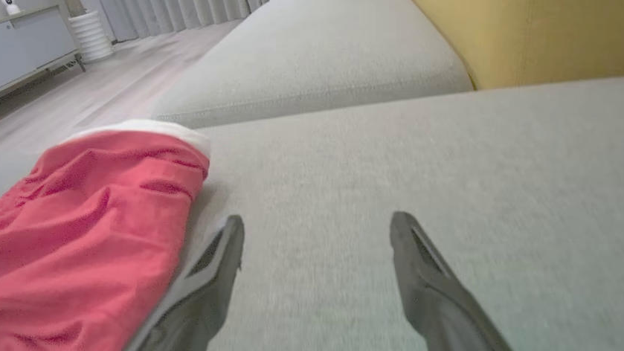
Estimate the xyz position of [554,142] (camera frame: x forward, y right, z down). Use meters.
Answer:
(0.262, 0.173, -0.024)

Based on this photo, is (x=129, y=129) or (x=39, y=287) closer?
(x=39, y=287)

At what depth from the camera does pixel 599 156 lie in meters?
0.239

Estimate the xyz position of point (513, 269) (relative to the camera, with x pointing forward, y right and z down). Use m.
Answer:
(0.176, 0.098, 0.046)

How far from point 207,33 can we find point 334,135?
3433mm

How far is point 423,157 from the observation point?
0.271 m

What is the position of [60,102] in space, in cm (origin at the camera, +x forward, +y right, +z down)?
(226.3, -154.9, -45.1)

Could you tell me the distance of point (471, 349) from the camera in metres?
0.067

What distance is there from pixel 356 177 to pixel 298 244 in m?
0.073

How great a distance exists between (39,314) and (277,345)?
0.389ft

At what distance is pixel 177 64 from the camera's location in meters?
2.531

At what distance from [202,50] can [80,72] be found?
105.2cm

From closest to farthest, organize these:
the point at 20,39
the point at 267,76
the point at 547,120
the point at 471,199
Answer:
the point at 471,199
the point at 547,120
the point at 267,76
the point at 20,39

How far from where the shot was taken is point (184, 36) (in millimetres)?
3402

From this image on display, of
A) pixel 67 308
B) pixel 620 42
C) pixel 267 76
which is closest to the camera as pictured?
pixel 67 308

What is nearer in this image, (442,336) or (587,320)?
(442,336)

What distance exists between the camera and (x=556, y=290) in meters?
0.164

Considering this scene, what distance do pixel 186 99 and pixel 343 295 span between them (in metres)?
0.548

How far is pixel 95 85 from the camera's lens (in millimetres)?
2432

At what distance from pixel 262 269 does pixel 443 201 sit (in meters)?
0.117

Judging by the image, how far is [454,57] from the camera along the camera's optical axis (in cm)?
61.1

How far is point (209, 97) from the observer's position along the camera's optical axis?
0.625 meters

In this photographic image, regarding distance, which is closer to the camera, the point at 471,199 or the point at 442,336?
the point at 442,336
